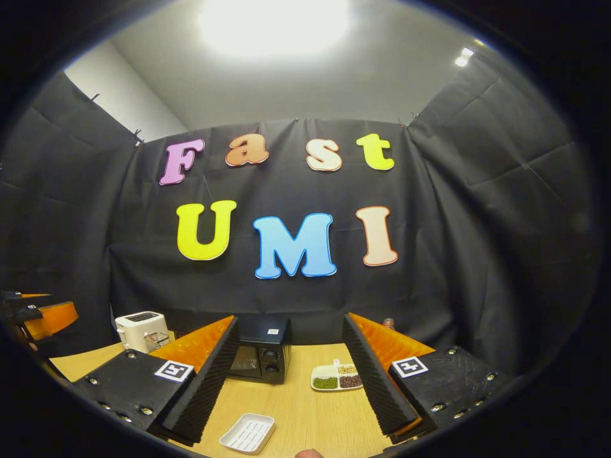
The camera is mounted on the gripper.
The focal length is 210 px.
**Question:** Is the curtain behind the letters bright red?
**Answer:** No, it's black.

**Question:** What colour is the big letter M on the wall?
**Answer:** Light blue.

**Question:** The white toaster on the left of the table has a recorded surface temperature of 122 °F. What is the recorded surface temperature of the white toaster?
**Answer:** The white toaster's recorded surface temperature is 122 °F.

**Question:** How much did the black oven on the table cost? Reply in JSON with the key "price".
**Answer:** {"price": "can't tell from the photo"}

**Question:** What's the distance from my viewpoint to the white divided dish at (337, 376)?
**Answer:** 420 mm

